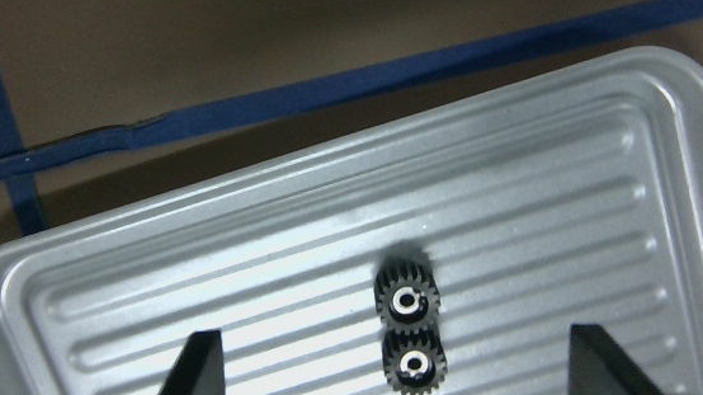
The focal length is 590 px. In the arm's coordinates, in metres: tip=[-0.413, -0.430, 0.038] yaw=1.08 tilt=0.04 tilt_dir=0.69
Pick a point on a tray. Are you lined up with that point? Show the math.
Tray: pixel (600, 208)
Spot straight below the gripper: (380, 289)
Gap right in the image ≈ 0.076 m
Gap up in the image ≈ 0.024 m
Image right, in the arm's axes = (cos(yaw), sin(yaw)) = (cos(1.08), sin(1.08)) = (0.471, 0.882)
Image up, in the arm's axes = (-sin(yaw), cos(yaw)) = (-0.882, 0.471)
Move = gap right × image right + gap up × image up = 0.076 × (0.471, 0.882) + 0.024 × (-0.882, 0.471) = (0.015, 0.078) m
Target = tip + move = (-0.413, -0.430) + (0.015, 0.078) = (-0.398, -0.352) m
Distance to move = √(0.015² + 0.078²) = 0.079 m
Lined up (within 0.02 m)? 0.079 ≥ 0.02, so no
